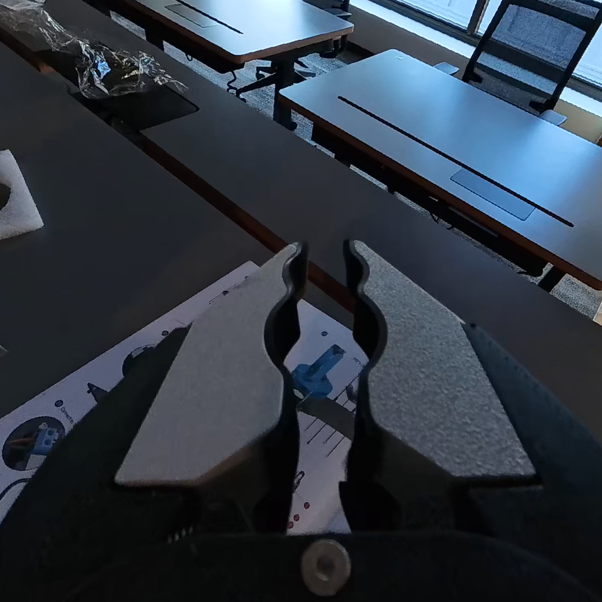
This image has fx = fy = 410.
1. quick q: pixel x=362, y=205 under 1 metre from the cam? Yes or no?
yes
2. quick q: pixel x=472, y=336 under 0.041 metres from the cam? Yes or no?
no
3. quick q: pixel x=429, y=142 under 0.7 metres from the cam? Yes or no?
no
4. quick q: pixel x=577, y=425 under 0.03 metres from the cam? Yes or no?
no
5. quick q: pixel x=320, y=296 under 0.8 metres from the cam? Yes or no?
yes
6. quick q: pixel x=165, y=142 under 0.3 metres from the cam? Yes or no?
no
